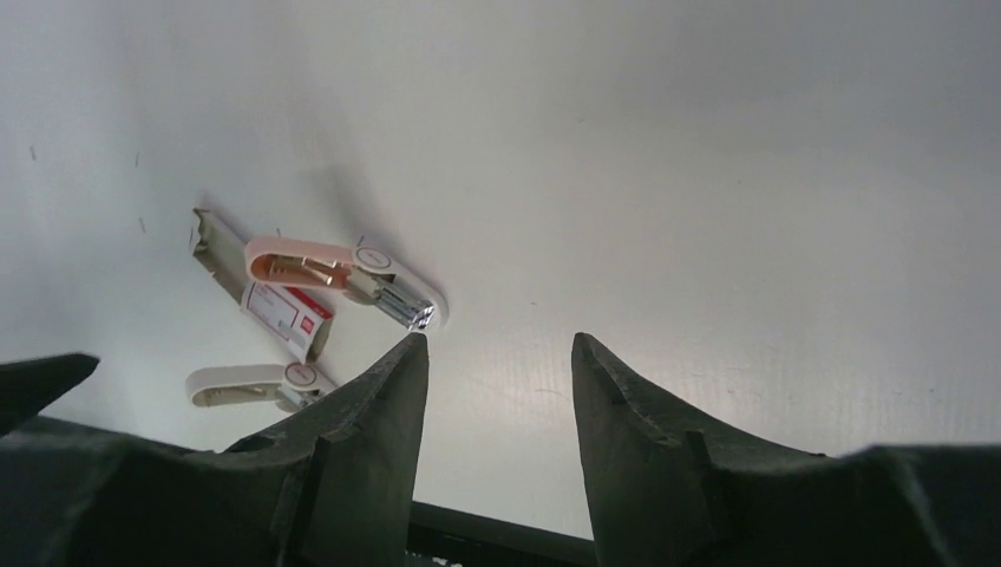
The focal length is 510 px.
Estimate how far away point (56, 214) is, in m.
0.47
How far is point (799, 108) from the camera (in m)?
0.20
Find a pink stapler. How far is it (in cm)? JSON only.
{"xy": [289, 262], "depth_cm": 27.9}
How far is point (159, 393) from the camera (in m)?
0.46
